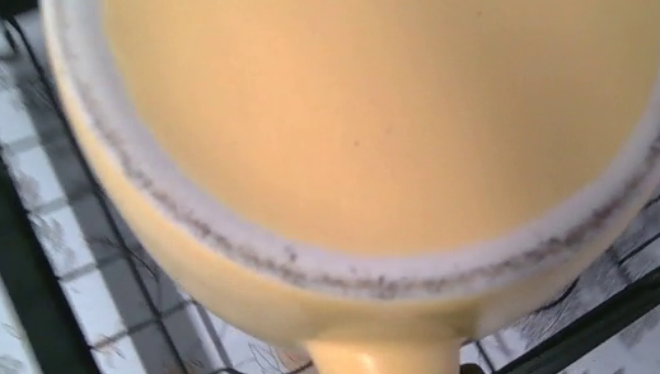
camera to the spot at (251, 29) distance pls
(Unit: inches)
2.3 inches.
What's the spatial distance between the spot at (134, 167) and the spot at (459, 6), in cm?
3.7 centimeters.
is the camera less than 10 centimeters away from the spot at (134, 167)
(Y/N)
Y.
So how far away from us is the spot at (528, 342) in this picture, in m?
0.285 meters.
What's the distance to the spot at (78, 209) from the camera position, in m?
0.302 meters.
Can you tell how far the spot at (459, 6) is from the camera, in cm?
5.9 centimeters.
